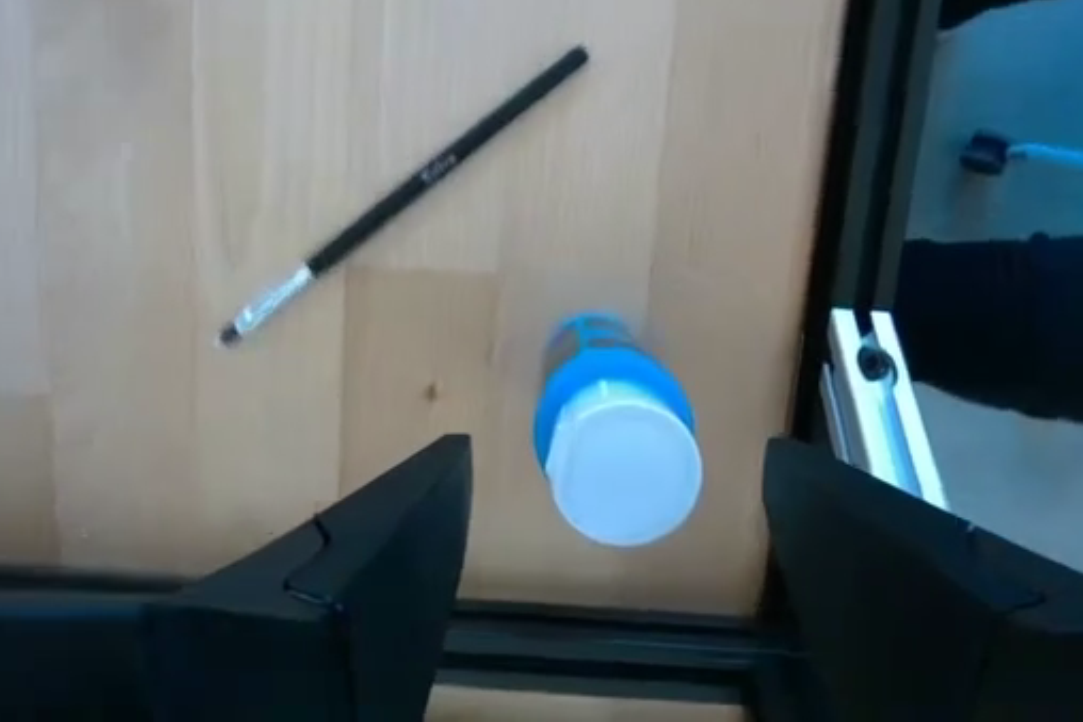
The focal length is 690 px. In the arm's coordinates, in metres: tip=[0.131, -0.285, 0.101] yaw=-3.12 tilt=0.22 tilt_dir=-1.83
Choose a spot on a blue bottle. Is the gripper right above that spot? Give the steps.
Blue bottle: at (615, 429)
Where the gripper would land: (607, 448)
Error right in the picture ≈ 0.001 m
Error up in the picture ≈ 0.003 m
Picture right, in the arm's axes = (cos(yaw), sin(yaw)) = (cos(-3.12), sin(-3.12)) = (-1.000, -0.022)
Picture up, in the arm's axes = (-sin(yaw), cos(yaw)) = (0.022, -1.000)
Move = error right × picture right + error up × picture up = 0.001 × (-1.000, -0.022) + 0.003 × (0.022, -1.000) = (-0.001, -0.003) m
Goal = tip + move = (0.131, -0.285) + (-0.001, -0.003) = (0.130, -0.288) m
Distance to move = √((-0.001)² + (-0.003)²) = 0.003 m
Lined up (within 0.02 m)? 0.003 < 0.02, so yes
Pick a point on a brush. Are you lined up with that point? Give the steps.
Brush: at (406, 190)
Where the gripper would land: (607, 448)
Error right in the picture ≈ -0.047 m
Error up in the picture ≈ 0.052 m
Picture right, in the arm's axes = (cos(yaw), sin(yaw)) = (cos(-3.12), sin(-3.12)) = (-1.000, -0.022)
Picture up, in the arm's axes = (-sin(yaw), cos(yaw)) = (0.022, -1.000)
Move = error right × picture right + error up × picture up = -0.047 × (-1.000, -0.022) + 0.052 × (0.022, -1.000) = (0.048, -0.051) m
Goal = tip + move = (0.131, -0.285) + (0.048, -0.051) = (0.179, -0.336) m
Distance to move = √(0.048² + (-0.051)²) = 0.070 m
Lined up (within 0.02 m)? 0.070 ≥ 0.02, so no
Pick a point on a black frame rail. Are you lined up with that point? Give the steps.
Black frame rail: at (849, 209)
Where the gripper would land: (607, 448)
Error right in the picture ≈ 0.087 m
Error up in the picture ≈ 0.046 m
Picture right, in the arm's axes = (cos(yaw), sin(yaw)) = (cos(-3.12), sin(-3.12)) = (-1.000, -0.022)
Picture up, in the arm's axes = (-sin(yaw), cos(yaw)) = (0.022, -1.000)
Move = error right × picture right + error up × picture up = 0.087 × (-1.000, -0.022) + 0.046 × (0.022, -1.000) = (-0.086, -0.048) m
Goal = tip + move = (0.131, -0.285) + (-0.086, -0.048) = (0.045, -0.333) m
Distance to move = √((-0.086)² + (-0.048)²) = 0.098 m
Lined up (within 0.02 m)? 0.098 ≥ 0.02, so no
